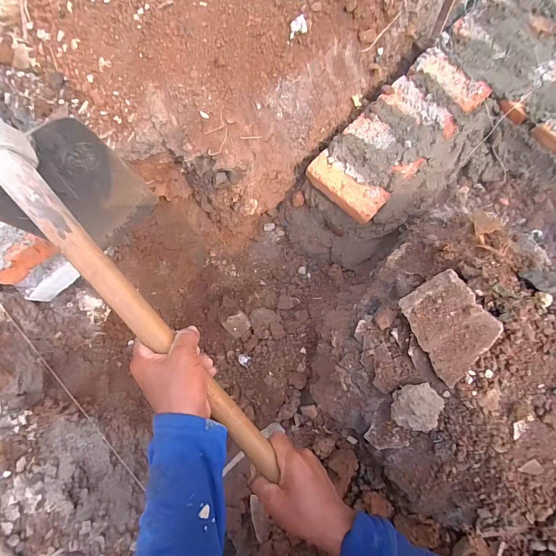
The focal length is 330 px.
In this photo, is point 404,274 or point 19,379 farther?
point 19,379

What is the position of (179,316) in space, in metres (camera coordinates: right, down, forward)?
(-0.252, 0.098, 0.847)

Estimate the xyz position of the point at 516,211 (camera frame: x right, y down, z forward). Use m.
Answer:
(0.506, -0.141, 0.699)

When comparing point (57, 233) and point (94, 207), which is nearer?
point (57, 233)

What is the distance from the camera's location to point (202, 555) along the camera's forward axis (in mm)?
301

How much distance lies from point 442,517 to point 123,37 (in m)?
0.949

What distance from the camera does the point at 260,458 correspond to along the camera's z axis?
413 millimetres

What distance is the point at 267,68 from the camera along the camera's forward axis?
56.7 centimetres

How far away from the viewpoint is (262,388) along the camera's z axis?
72.7 cm

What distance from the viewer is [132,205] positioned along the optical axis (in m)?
0.588

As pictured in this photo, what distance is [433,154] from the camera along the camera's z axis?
0.674 metres

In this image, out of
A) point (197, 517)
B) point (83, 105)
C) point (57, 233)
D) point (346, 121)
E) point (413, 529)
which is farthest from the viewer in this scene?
point (346, 121)

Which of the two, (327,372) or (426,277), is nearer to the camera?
(426,277)

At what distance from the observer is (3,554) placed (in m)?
0.503

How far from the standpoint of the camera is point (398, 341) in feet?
1.661

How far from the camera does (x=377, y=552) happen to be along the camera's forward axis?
35.0cm

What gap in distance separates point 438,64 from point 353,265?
0.465 m

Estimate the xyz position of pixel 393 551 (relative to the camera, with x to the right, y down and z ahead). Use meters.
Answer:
(0.122, 0.289, 0.348)

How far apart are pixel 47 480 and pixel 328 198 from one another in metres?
0.714

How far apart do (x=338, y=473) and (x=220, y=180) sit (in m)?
0.546

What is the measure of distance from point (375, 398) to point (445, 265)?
23.9 cm

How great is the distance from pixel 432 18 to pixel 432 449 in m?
0.890

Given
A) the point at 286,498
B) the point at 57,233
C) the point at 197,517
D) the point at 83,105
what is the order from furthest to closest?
the point at 83,105, the point at 286,498, the point at 57,233, the point at 197,517
